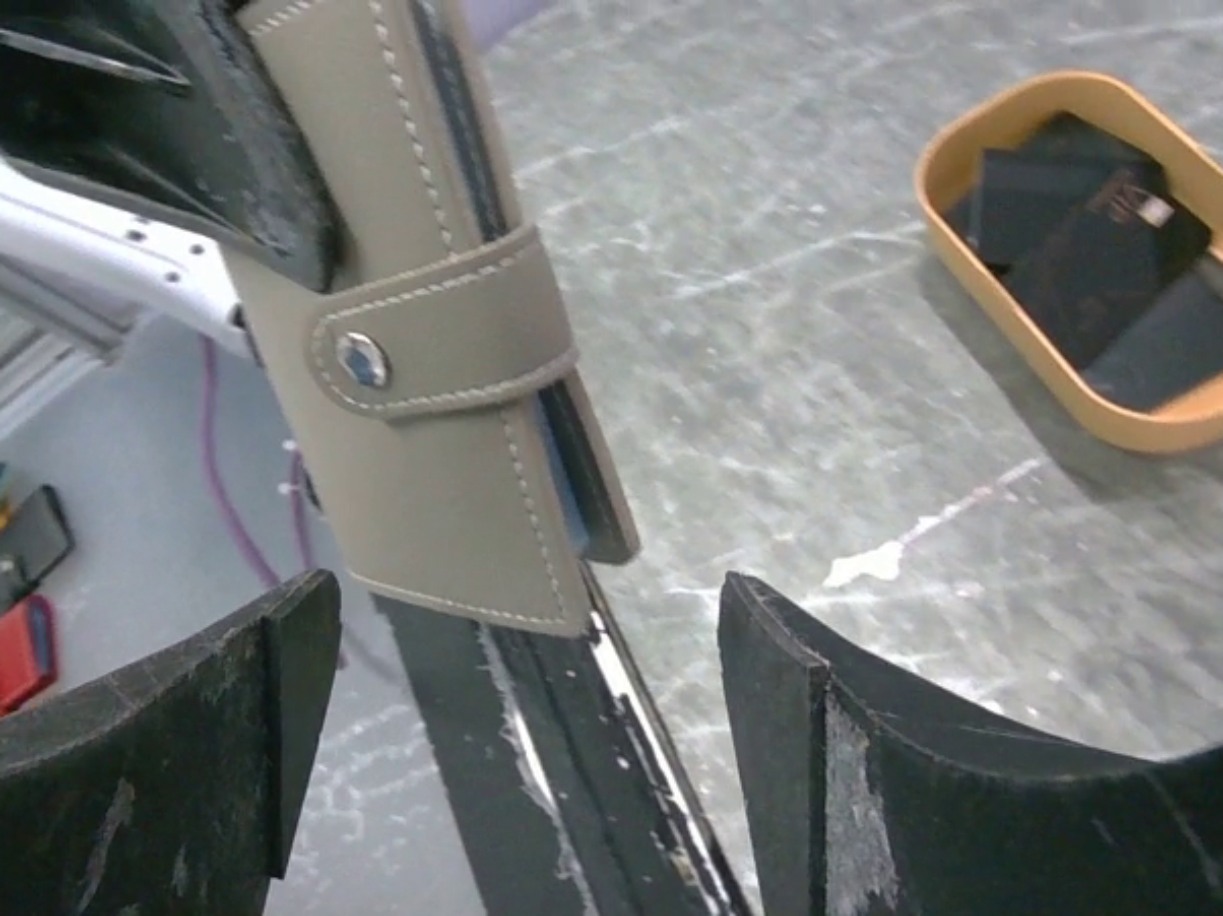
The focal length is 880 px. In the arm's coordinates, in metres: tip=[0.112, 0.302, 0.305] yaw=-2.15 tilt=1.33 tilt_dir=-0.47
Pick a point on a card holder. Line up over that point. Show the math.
Card holder: pixel (421, 384)
Where the gripper would land: (528, 593)
Error right in the image: about -0.003 m
Error up in the image: about 0.025 m
Image right, in the arm's axes = (cos(yaw), sin(yaw)) = (cos(-2.15), sin(-2.15)) = (-0.547, -0.837)
Image up, in the arm's axes = (-sin(yaw), cos(yaw)) = (0.837, -0.547)
Move = error right * image right + error up * image up = -0.003 * (-0.547, -0.837) + 0.025 * (0.837, -0.547) = (0.023, -0.011) m
Target = tip + move = (0.112, 0.302) + (0.023, -0.011) = (0.135, 0.291) m
Distance to move = sqrt(0.023^2 + (-0.011)^2) = 0.025 m
Already lined up (within 0.02 m)? 0.025 >= 0.02, so no
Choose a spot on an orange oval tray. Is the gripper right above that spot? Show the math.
Orange oval tray: pixel (972, 149)
Where the gripper would land: (528, 593)
Error right in the image: about 0.112 m
Error up in the image: about 0.292 m
Image right, in the arm's axes = (cos(yaw), sin(yaw)) = (cos(-2.15), sin(-2.15)) = (-0.547, -0.837)
Image up, in the arm's axes = (-sin(yaw), cos(yaw)) = (0.837, -0.547)
Move = error right * image right + error up * image up = 0.112 * (-0.547, -0.837) + 0.292 * (0.837, -0.547) = (0.183, -0.253) m
Target = tip + move = (0.112, 0.302) + (0.183, -0.253) = (0.295, 0.049) m
Distance to move = sqrt(0.183^2 + (-0.253)^2) = 0.312 m
Lined up (within 0.02 m)? 0.312 >= 0.02, so no
